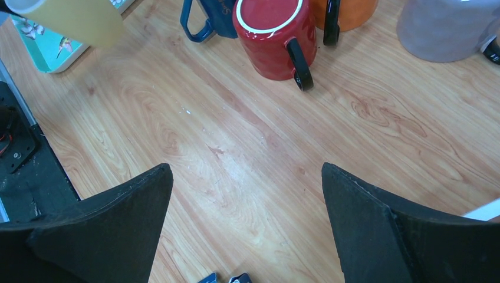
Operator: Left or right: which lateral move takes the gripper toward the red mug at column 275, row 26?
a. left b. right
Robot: b. right
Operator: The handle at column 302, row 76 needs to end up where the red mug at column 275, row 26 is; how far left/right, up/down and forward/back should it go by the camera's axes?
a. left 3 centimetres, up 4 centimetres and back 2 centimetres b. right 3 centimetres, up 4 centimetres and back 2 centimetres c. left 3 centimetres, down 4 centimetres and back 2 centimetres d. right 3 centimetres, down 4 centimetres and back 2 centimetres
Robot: a. left 3 centimetres, up 4 centimetres and back 2 centimetres
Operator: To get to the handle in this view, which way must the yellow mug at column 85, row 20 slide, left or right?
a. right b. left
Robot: a. right
